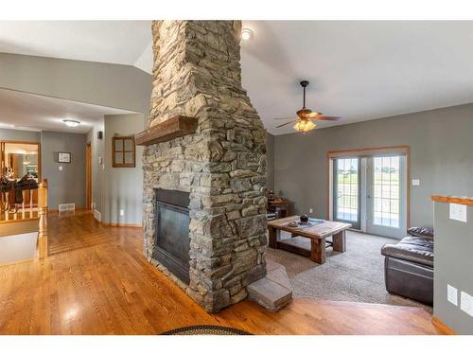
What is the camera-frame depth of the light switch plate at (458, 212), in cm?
157.8
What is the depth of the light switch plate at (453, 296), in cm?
163.3
